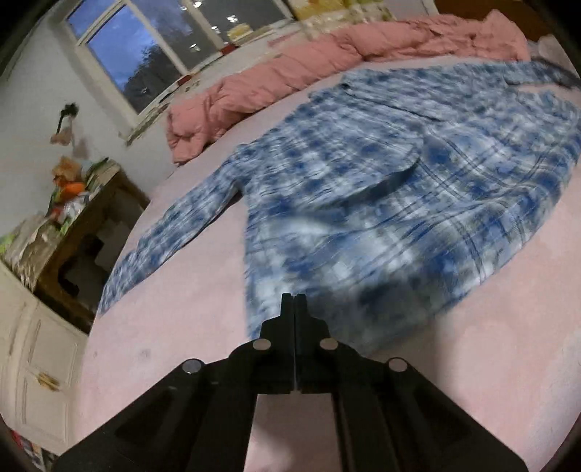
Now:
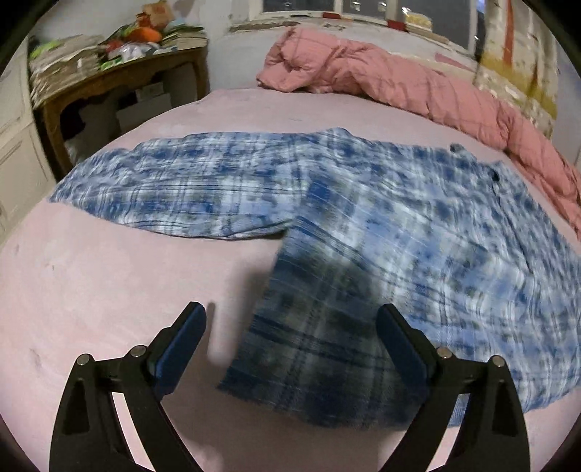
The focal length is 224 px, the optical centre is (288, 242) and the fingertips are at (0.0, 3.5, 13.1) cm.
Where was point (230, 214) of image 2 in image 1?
[211, 211]
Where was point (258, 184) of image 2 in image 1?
[215, 194]
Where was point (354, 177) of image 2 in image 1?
[255, 159]
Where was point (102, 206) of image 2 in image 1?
[145, 268]
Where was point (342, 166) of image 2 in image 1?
[249, 160]
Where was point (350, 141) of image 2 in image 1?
[247, 147]
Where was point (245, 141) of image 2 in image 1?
[197, 191]
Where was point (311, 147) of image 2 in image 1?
[229, 165]
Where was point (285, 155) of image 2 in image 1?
[219, 178]
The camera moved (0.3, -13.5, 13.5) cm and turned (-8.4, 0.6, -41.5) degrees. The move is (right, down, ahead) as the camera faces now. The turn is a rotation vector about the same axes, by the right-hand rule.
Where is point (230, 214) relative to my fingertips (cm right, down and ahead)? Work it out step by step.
Same point in image 1: (211, 211)
Lens distortion: too large to triangulate
Estimated depth ≈ 17.3 cm
Right of the camera ≈ -4.6 cm
Down from the camera ≈ -2.3 cm
From the fingertips = (right, down, depth) − fingertips = (-4.6, -2.3, 17.3) − (0.0, 3.5, 13.1) = (-4.6, -5.8, 4.2) cm
If I closed now, would that point be between the fingertips? no
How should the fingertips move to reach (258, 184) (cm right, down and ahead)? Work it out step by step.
Same point in image 1: (215, 194)
Lens distortion: too large to triangulate
Estimated depth ≈ 19.2 cm
Right of the camera ≈ -2.7 cm
Down from the camera ≈ -5.2 cm
From the fingertips = (right, down, depth) − fingertips = (-2.7, -5.2, 19.2) − (0.0, 3.5, 13.1) = (-2.7, -8.7, 6.1) cm
If I closed now, would that point be between the fingertips? no
